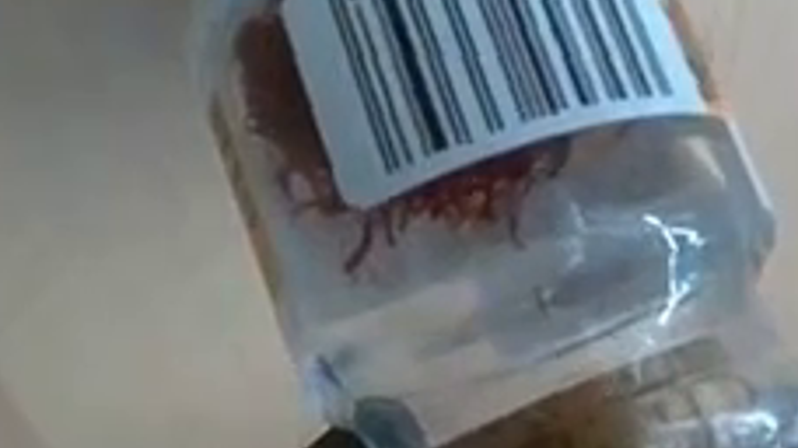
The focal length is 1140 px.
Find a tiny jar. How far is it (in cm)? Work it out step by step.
Position in the image: (502, 201)
Opposite edges: (281, 331), (746, 154)
Size in pixels = sqrt((746 - 281)^2 + (331 - 154)^2) = 498 px
True size: about 3.9 cm
Depth = focal length * true size / size in pixels = 1140 * 3.9 / 498 = 8.9 cm
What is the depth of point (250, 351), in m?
0.142
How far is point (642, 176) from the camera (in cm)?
8.2
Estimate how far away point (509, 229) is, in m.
0.081
